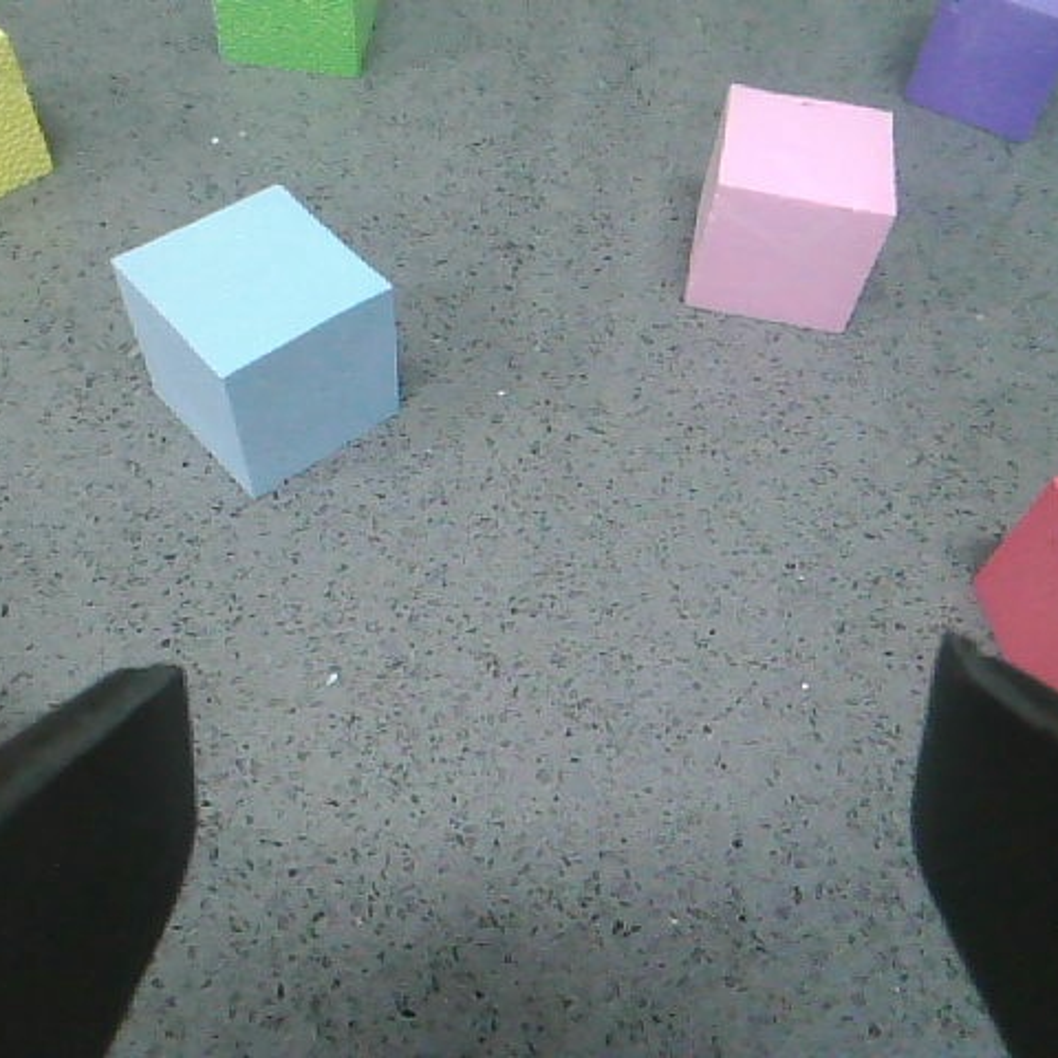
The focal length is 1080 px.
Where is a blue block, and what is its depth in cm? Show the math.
Position in the image: (261, 320)
Edges: (216, 213), (326, 454)
Span in the image = √((326 − 216)² + (454 − 213)²) = 265 px
Real span ≈ 8.2 cm
Depth = focal length × real span / span in the image = 1080 × 8.2 / 265 = 33.4 cm
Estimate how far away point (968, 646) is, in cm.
9.8
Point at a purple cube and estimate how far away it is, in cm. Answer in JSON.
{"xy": [990, 60], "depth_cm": 48.1}
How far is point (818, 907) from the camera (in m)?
0.292
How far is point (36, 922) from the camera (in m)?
0.076
